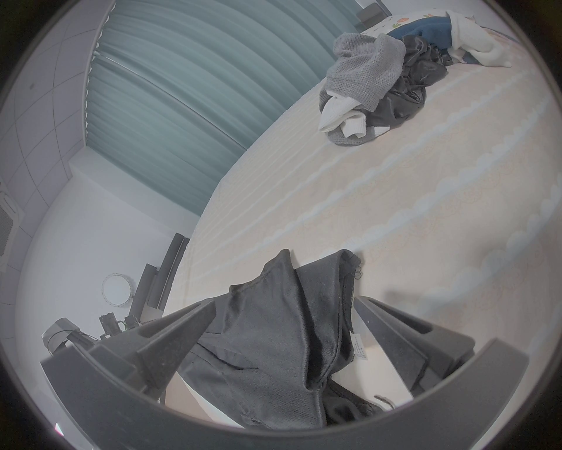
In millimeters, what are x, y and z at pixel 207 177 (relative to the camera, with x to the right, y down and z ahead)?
(-977, -630, 1846)

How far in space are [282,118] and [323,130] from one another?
821 mm

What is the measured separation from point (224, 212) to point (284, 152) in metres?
0.355

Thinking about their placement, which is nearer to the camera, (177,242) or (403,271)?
(403,271)

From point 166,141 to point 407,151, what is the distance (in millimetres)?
2149

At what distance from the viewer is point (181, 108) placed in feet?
3.644

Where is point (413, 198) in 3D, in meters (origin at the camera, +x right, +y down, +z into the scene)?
(0.131, -0.026, 0.119)

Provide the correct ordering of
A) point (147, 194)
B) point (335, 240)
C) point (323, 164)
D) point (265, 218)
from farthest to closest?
point (147, 194), point (265, 218), point (323, 164), point (335, 240)

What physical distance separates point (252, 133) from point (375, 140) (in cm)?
149.8

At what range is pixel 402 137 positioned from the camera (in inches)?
6.01

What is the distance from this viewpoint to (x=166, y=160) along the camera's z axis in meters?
1.600

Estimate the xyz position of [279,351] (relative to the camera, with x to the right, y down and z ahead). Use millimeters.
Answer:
(-1, 138, 137)

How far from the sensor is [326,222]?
0.629ft

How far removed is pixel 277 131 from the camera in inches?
27.71

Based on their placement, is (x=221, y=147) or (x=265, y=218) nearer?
(x=265, y=218)

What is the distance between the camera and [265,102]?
113.2 cm

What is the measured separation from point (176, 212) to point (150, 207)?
1.404ft

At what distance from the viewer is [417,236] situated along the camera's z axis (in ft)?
0.341

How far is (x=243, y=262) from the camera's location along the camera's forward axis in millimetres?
299

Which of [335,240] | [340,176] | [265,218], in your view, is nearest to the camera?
[335,240]

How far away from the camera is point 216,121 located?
1.265m

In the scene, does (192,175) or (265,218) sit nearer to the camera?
(265,218)

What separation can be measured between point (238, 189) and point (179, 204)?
2252 mm
